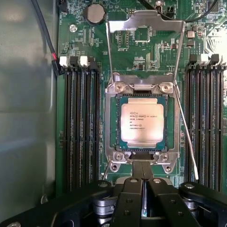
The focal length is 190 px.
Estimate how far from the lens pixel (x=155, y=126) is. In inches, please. 7.2 inches
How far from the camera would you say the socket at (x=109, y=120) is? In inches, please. 7.6 inches
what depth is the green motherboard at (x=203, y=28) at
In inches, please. 7.3 inches
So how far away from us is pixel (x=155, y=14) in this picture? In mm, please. 139 millimeters
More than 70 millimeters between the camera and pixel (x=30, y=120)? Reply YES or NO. YES
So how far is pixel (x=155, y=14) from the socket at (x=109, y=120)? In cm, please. 10.5 centimeters
